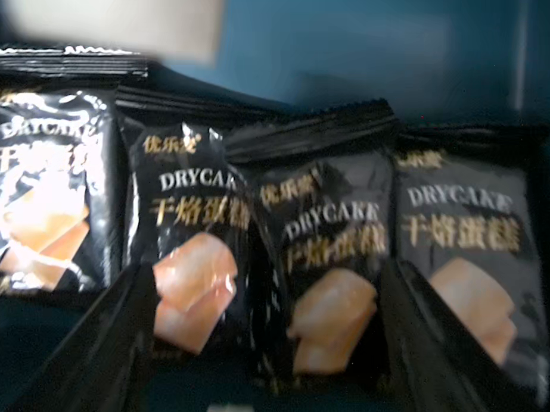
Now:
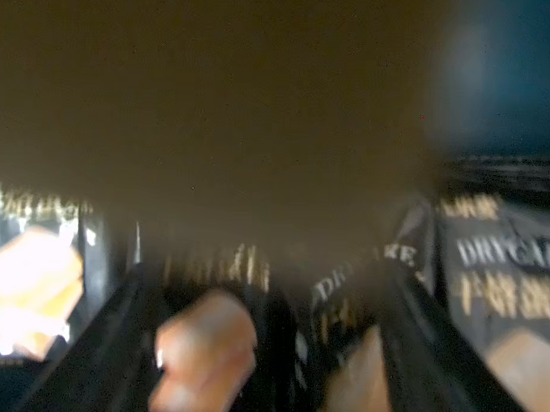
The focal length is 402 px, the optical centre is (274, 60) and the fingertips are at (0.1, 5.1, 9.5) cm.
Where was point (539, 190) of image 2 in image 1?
[477, 146]
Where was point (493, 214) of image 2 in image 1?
[438, 164]
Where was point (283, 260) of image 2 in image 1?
[258, 207]
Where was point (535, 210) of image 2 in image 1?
[473, 161]
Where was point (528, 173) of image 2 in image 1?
[469, 134]
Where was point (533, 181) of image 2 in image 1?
[473, 139]
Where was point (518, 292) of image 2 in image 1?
[455, 226]
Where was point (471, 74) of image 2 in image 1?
[434, 56]
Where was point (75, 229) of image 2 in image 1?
[82, 175]
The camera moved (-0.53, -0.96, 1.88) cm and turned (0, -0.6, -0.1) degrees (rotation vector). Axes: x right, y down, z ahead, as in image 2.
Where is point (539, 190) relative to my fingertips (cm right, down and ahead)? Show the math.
Match in image 1: (477, 146)
Lens distortion: small
With the camera's turn undone = (477, 146) rotated by (0, 0.6, 0.1) degrees = (482, 147)
Disparity in x = 482 − 539 = -57 px
Pixels from centre = 482 − 274 = 208 px
Depth = (focal length × move right − pixels from centre × move ahead) ÷ disparity = (402 × (-0.53) − 208 × 1.88) ÷ (-57) = (-213.06 − 391.04) ÷ (-57) = -604.1 ÷ (-57) = 10.6 cm
Right of the camera ≈ 7.0 cm
Down from the camera ≈ 3.2 cm
Offset = (right, down, depth) − fingertips = (7.0, 3.2, 10.6) − (0.1, 5.1, 9.5) = (6.9, -1.9, 1.1) cm
Between the fingers? no
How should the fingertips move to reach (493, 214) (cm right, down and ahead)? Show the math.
Match in image 1: (438, 164)
Lens distortion: small
With the camera's turn undone = (438, 164) rotated by (0, 0.6, 0.1) degrees = (443, 165)
Disparity in x = 443 − 493 = -50 px
Pixels from centre = 443 − 274 = 169 px
Depth = (focal length × move right − pixels from centre × move ahead) ÷ disparity = (402 × (-0.53) − 169 × 1.88) ÷ (-50) = (-213.06 − 317.72) ÷ (-50) = -530.78 ÷ (-50) = 10.6 cm
Right of the camera ≈ 5.8 cm
Down from the camera ≈ 3.8 cm
Offset = (right, down, depth) − fingertips = (5.8, 3.8, 10.6) − (0.1, 5.1, 9.5) = (5.7, -1.3, 1.1) cm
Between the fingers? no
